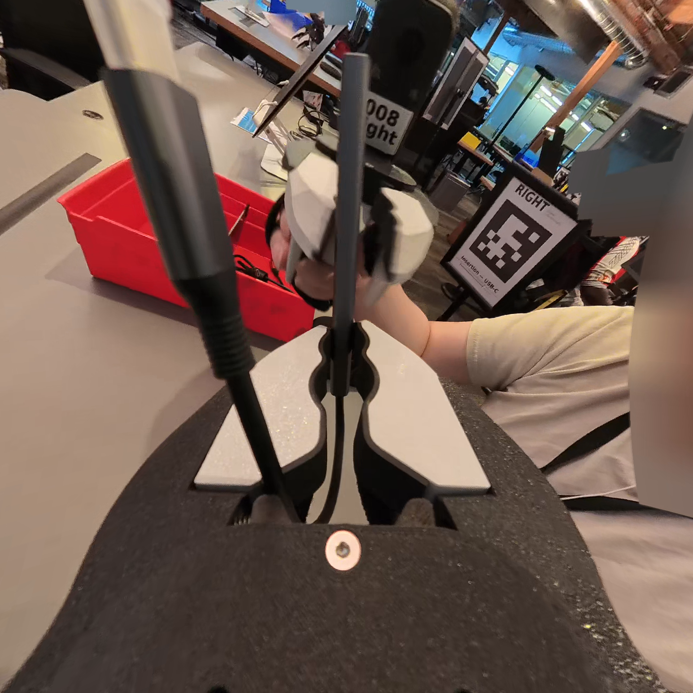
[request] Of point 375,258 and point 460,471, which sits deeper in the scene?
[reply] point 375,258
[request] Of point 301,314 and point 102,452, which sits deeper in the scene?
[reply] point 301,314
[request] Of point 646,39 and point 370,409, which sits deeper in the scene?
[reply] point 646,39
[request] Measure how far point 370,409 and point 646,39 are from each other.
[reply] roughly 7901 millimetres
